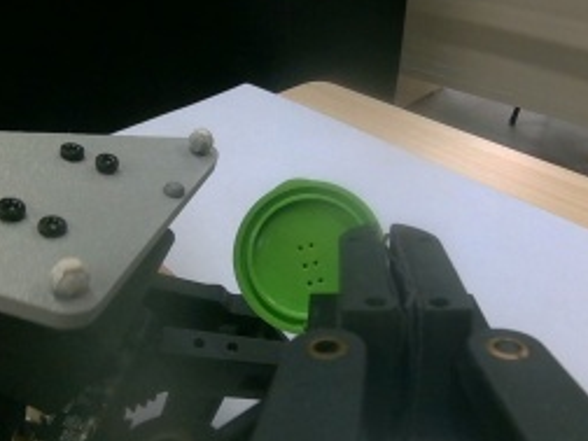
Q1. What depth would a depth sensor at the camera report for pixel 584,262?
A1. approx. 29.4 centimetres

Q2. dist pixel 535,264 to pixel 582,33?
A2. approx. 118.1 centimetres

Q3. Is distance camera to pixel 465,115 smaller than 210 centimetres?
A3. yes

